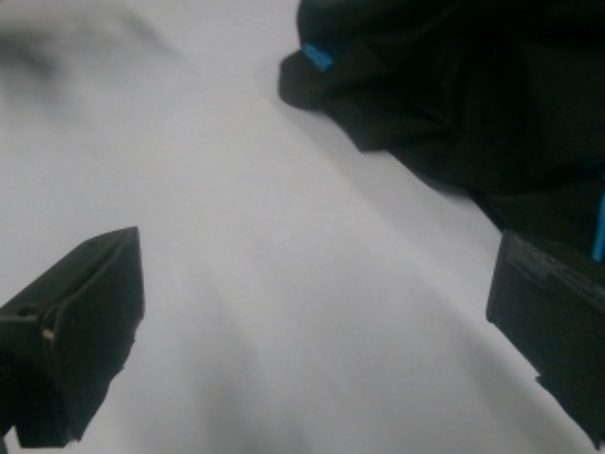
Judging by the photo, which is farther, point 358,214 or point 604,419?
point 358,214

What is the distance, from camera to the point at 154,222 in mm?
194

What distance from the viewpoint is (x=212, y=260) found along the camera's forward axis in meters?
0.179

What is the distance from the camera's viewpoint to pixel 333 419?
0.135 m

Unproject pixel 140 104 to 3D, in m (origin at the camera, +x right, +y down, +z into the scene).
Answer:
(-0.108, -0.081, 0.266)

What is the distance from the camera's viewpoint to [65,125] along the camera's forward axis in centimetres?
25.0

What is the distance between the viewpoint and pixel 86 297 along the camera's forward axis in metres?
0.066

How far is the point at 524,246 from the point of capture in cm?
8.3

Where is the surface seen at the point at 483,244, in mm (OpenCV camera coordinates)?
(80, 8, 188)

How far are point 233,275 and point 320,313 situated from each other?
0.040 meters

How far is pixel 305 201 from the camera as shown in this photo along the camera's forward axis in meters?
0.206

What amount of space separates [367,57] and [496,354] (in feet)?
0.516

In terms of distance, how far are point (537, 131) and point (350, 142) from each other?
0.097 meters

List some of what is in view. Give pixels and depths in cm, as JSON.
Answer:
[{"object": "garment", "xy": [500, 97], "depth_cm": 18.8}]

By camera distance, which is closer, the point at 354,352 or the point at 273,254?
the point at 354,352

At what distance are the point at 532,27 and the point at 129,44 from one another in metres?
0.294

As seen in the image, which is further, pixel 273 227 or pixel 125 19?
pixel 125 19

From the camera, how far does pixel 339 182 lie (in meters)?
0.215
